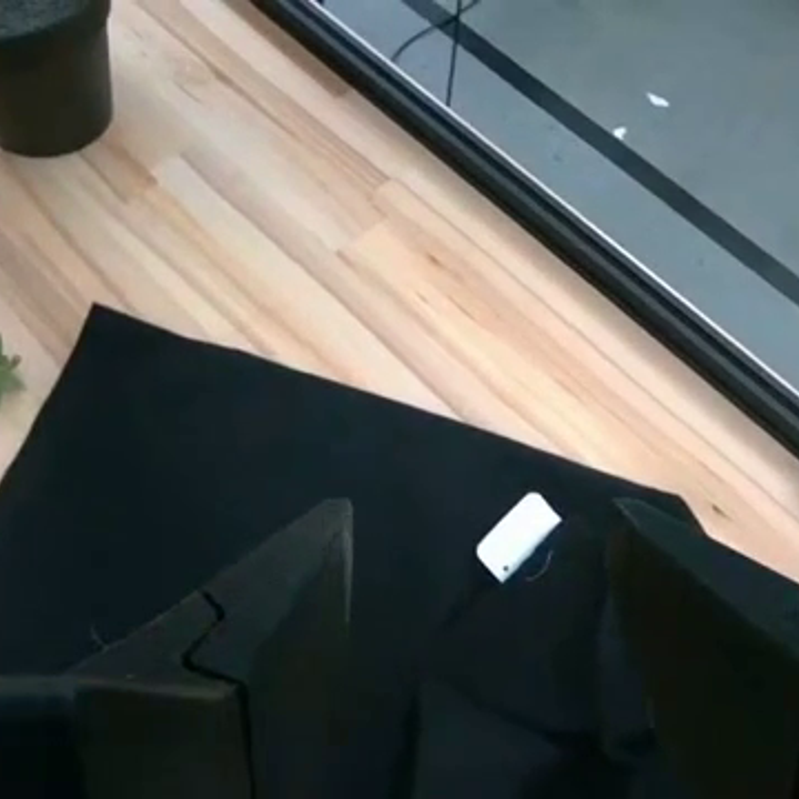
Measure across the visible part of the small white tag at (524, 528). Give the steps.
Real span ≈ 4.7 cm
Endpoints: (487, 566), (547, 506)
Span in the image = √((547 - 487)² + (566 - 506)²) = 85 px
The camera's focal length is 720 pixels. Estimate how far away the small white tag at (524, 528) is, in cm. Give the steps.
Depth = focal length · real span / span in the image = 720 · 4.7 / 85 = 39.8 cm
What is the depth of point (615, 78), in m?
1.850
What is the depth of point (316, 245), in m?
0.451
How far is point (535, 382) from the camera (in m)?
0.428
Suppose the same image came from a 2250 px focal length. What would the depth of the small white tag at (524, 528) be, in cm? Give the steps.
Depth = focal length · real span / span in the image = 2250 · 4.7 / 85 = 124.4 cm
